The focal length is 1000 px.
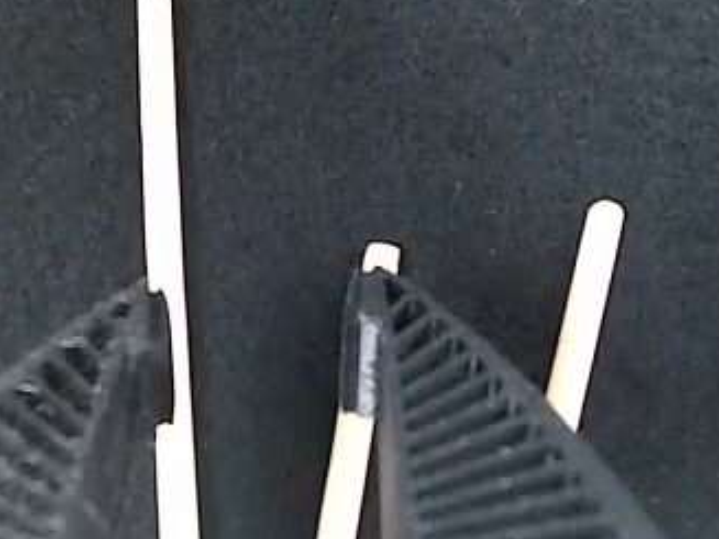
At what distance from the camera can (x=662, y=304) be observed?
176 millimetres

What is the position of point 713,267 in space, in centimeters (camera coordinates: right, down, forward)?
(6.0, -0.1, 17.9)

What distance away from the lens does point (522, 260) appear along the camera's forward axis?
172 millimetres

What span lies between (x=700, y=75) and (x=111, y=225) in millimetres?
109

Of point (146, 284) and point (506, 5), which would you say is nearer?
point (146, 284)

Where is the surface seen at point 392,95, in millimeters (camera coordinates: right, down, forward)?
(6, -30, 174)

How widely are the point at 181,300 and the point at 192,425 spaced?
0.064ft

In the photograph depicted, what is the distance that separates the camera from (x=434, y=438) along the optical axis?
0.112m

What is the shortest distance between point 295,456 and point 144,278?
37 millimetres

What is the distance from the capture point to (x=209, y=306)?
0.160 meters

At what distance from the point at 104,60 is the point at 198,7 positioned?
19 mm

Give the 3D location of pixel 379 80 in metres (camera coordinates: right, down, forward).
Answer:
(0.004, -0.033, 0.174)

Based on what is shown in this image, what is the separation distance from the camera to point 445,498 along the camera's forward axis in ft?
0.337

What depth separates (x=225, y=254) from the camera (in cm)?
16.2

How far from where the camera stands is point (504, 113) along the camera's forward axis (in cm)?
17.7

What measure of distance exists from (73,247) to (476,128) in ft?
0.236

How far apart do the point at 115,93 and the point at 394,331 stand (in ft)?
0.218

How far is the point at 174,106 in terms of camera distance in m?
0.165

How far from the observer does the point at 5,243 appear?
155mm
